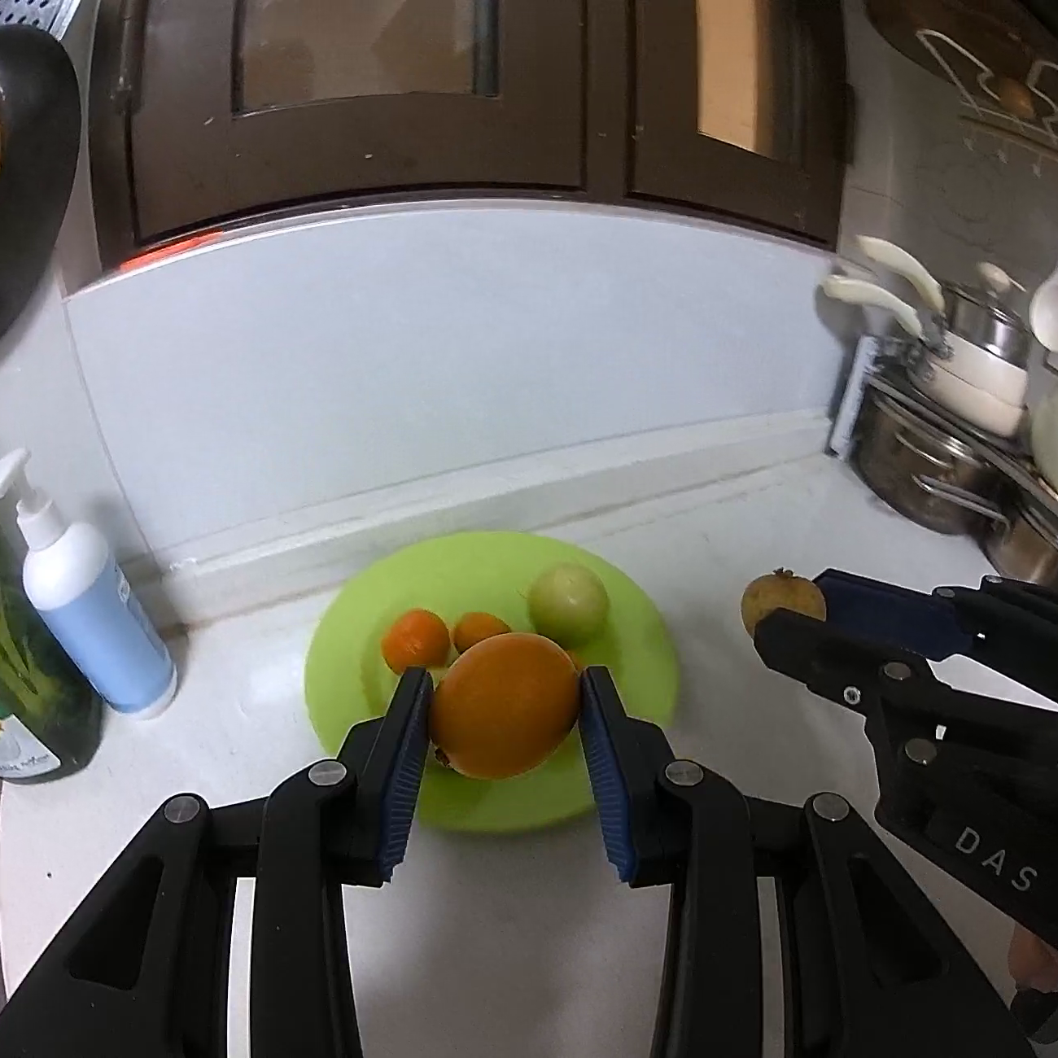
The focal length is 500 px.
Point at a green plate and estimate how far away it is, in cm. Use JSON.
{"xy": [458, 574], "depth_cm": 34.5}
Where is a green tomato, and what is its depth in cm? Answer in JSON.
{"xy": [566, 601], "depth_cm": 28.6}
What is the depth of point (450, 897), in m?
0.192
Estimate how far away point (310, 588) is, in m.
0.344
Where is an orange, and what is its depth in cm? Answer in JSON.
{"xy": [503, 706], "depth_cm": 10.3}
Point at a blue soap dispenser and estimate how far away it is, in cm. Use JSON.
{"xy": [110, 626], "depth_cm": 20.8}
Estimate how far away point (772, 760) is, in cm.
24.2
